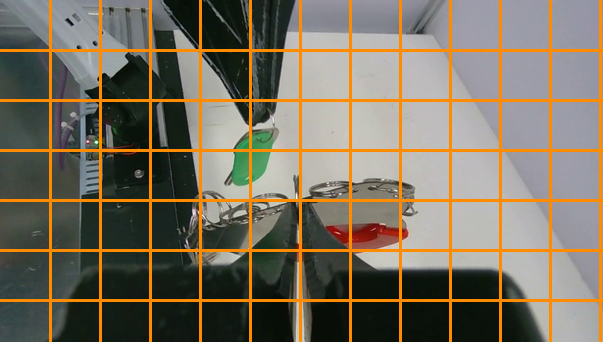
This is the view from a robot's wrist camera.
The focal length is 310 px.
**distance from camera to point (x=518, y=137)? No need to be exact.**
708 mm

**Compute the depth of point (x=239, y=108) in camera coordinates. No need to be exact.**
153 mm

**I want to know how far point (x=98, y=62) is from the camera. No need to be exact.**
386 mm

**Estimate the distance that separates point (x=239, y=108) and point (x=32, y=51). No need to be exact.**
616 mm

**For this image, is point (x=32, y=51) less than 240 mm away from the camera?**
No

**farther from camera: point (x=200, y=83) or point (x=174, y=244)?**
Point (x=200, y=83)

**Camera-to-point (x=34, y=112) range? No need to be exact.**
489 mm

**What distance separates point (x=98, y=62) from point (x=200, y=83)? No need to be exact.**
224 mm

